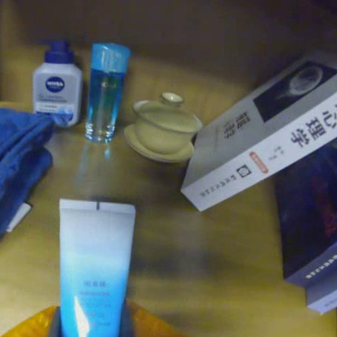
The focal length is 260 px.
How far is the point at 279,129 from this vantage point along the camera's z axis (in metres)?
0.190

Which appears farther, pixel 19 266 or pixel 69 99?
pixel 69 99

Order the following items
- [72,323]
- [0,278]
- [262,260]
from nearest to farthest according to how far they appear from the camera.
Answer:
[72,323] → [0,278] → [262,260]

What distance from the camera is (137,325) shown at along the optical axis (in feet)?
0.327

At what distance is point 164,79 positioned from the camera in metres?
0.336

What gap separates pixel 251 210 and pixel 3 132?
0.889 feet

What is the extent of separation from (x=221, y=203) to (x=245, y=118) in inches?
4.31

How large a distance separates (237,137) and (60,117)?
0.211 meters

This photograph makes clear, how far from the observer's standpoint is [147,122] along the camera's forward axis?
0.272 metres

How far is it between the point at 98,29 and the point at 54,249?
0.310m

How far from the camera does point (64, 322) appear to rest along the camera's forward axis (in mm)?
98

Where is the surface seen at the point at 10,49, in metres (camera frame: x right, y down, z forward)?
(-0.211, -0.221, 0.294)

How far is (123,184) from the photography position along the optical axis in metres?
0.259

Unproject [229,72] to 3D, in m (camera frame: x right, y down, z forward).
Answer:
(0.091, -0.150, 0.325)

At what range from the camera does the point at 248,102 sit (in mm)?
313

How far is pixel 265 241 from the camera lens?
0.252m

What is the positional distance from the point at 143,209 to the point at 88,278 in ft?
0.424

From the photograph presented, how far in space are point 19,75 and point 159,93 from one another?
0.211 meters

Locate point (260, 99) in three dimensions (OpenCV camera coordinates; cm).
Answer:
(11.5, -9.7, 28.7)

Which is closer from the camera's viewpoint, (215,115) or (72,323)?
(72,323)

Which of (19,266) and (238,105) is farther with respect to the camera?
(238,105)

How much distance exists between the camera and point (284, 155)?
19.9 centimetres

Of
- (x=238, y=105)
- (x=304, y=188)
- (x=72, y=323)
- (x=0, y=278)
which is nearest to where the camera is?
(x=72, y=323)
